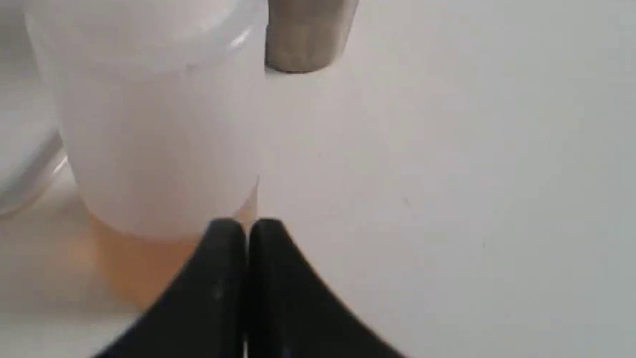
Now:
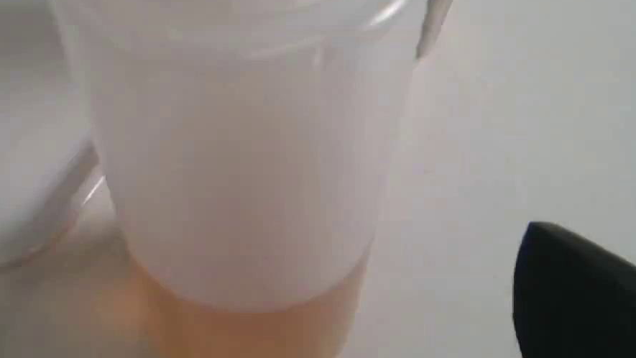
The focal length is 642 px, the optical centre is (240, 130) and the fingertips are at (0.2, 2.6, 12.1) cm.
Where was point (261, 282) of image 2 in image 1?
[167, 217]
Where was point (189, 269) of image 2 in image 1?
[118, 209]
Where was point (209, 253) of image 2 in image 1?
[130, 197]
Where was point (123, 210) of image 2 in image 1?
[79, 177]
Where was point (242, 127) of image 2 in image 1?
[145, 116]
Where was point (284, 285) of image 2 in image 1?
[183, 218]
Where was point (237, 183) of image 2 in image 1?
[144, 151]
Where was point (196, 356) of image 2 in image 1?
[129, 279]
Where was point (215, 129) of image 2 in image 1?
[128, 117]
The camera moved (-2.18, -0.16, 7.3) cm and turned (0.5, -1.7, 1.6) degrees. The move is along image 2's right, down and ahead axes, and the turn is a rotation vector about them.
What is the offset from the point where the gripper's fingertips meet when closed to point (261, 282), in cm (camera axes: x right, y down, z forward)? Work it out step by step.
In image 1: (167, 217)
Lens distortion: small
Corrected for the turn = (167, 217) rotated by (-0.5, 1.7, -1.6) degrees = (189, 224)
Disparity in x = 189 − 261 = -72 px
Pixels from centre = 189 − 240 = -51 px
Depth = (focal length × move right − pixels from centre × move ahead) / disparity = (642 × (-2.18) − (-51) × 7.3) / (-72) = (-1399.56 − (-372.3)) / (-72) = -1027.26 / (-72) = 14.3 cm
Right of the camera = (x − centre x) × depth / focal length = (261 − 240) × 14.3 / 642 = 0.5 cm
Down from the camera = (y − centre y) × depth / focal length = (282 − 130) × 14.3 / 642 = 3.4 cm
Offset = (right, down, depth) − fingertips = (0.5, 3.4, 14.3) − (0.2, 2.6, 12.1) = (0.3, 0.8, 2.2) cm
If I closed now, would that point be between the fingertips? no
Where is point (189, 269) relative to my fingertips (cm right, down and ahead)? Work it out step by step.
In image 1: (118, 209)
Lens distortion: small
Corrected for the turn = (118, 209) rotated by (-0.5, 1.7, -1.6) degrees = (140, 217)
Disparity in y = 217 − 269 = -52 px
Pixels from centre = 217 − 130 = 87 px
Depth = (focal length × move down − pixels from centre × move ahead) / disparity = (642 × (-0.16) − 87 × 7.3) / (-52) = (-102.72 − 635.1) / (-52) = -737.82 / (-52) = 14.2 cm
Right of the camera = (x − centre x) × depth / focal length = (189 − 240) × 14.2 / 642 = -1.1 cm
Down from the camera = (y − centre y) × depth / focal length = (269 − 130) × 14.2 / 642 = 3.1 cm
Offset = (right, down, depth) − fingertips = (-1.1, 3.1, 14.2) − (0.2, 2.6, 12.1) = (-1.3, 0.5, 2.1) cm
If I closed now, would that point be between the fingertips? no
